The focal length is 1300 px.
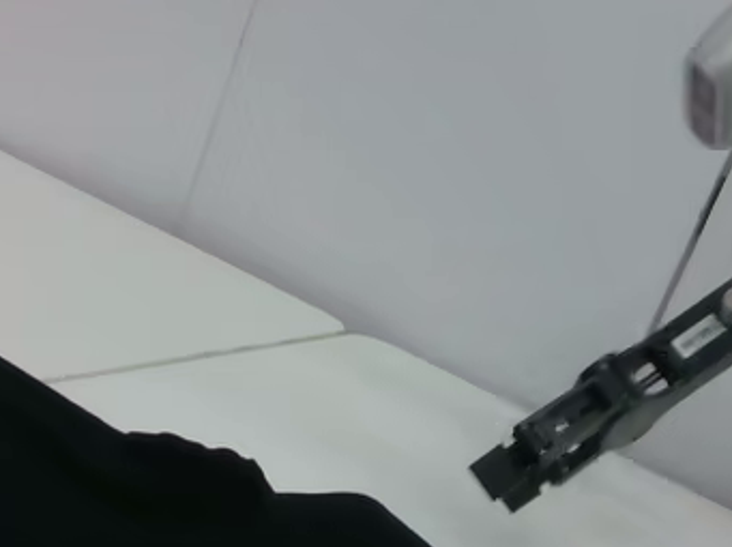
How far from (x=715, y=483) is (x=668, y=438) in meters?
0.039

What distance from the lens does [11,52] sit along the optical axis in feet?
3.347

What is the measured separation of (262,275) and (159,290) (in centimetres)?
14.1

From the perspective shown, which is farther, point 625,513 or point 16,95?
point 16,95

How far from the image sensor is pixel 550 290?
2.866 feet

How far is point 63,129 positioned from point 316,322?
273 mm

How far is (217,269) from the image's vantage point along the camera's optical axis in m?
0.935

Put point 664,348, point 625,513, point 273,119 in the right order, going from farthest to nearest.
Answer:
point 273,119 → point 625,513 → point 664,348

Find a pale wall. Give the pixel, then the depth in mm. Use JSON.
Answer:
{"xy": [462, 65], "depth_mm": 883}

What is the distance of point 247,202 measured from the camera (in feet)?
3.131

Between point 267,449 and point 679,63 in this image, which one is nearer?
point 267,449

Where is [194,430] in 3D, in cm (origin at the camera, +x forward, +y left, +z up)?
(62.5, 8.3, -7.6)

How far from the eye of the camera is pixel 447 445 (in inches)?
29.40

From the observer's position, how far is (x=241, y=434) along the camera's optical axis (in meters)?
0.642

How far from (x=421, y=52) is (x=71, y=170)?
29.8 cm

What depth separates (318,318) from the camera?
2.970ft

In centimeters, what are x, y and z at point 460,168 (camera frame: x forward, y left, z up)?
(89.1, -6.3, 7.1)

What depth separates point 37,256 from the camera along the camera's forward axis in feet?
2.608
